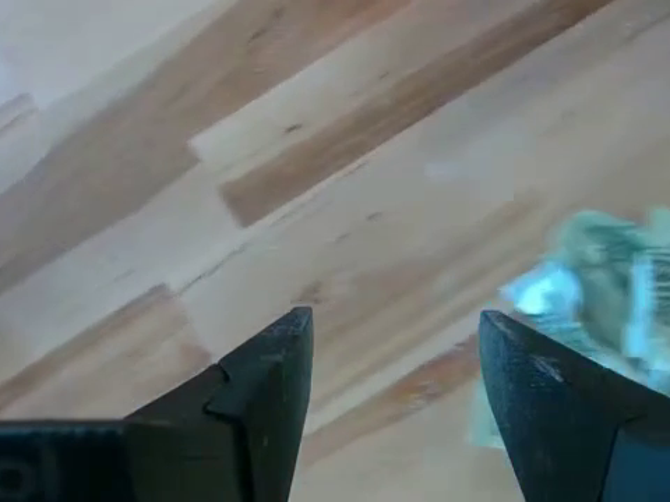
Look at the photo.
At what distance from the camera does point x=150, y=176 appear? Use meters. No need to be exact. Tell me briefly. It's 0.19m away.
Can you estimate how far point x=34, y=70 is from the crumpled wrapper at x=630, y=301? Use meters. No need to be exact. Tell me briefly. That's roughly 0.26m.
Tell which is farther away: point x=261, y=216 or point x=257, y=393. Tell me briefly. Point x=261, y=216 is deeper.
